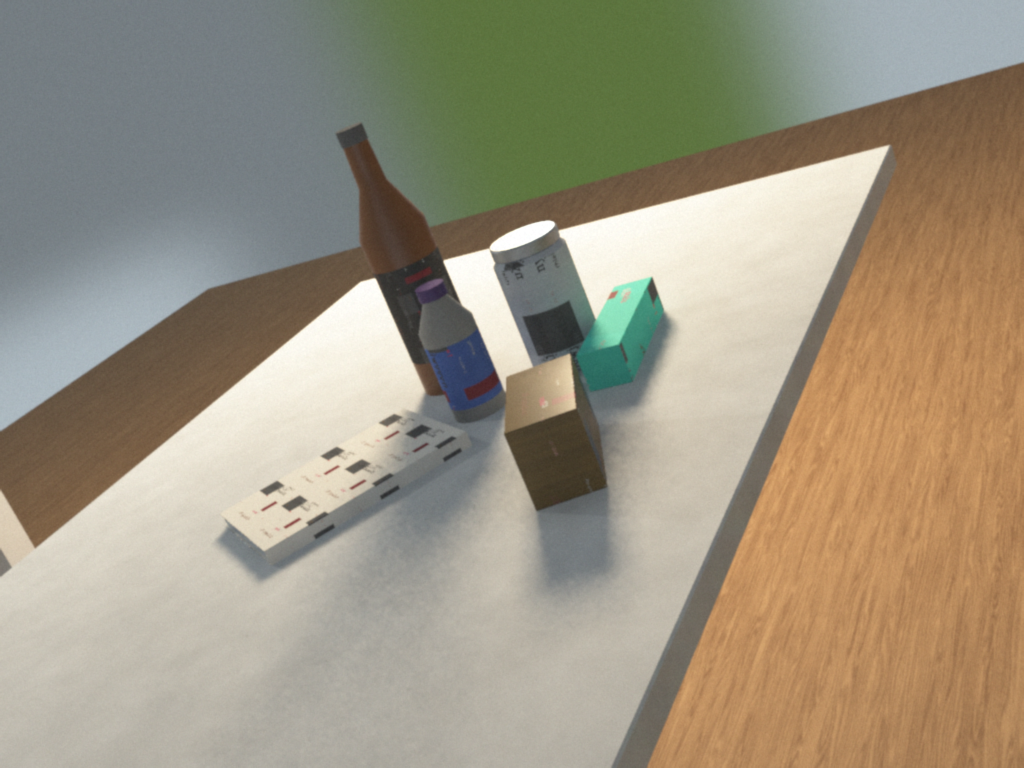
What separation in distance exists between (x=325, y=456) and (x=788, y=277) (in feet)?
1.69

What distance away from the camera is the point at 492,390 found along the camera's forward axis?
48.74 inches

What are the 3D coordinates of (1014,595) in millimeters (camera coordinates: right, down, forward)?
(826, 348, 2020)

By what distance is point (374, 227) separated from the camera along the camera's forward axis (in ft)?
4.24

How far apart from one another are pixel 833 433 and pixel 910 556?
571 mm

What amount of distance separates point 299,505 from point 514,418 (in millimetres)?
279

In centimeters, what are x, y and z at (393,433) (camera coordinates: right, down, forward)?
(-12.1, 5.0, 125.3)

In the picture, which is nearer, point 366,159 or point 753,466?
point 753,466

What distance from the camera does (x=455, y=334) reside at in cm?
121.0

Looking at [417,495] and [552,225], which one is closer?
[417,495]

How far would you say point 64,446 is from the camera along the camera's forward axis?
17.174 feet

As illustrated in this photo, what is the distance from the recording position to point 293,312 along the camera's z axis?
19.422 ft

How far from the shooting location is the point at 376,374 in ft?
4.97

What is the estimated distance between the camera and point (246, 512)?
3.953ft

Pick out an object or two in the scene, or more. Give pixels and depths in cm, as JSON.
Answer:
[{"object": "box", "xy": [620, 335], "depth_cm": 118.6}, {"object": "bottle", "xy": [458, 355], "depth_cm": 121.6}]

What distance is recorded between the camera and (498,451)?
1.15m

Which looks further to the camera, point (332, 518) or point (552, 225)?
point (552, 225)

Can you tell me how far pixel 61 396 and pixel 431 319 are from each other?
5411 millimetres
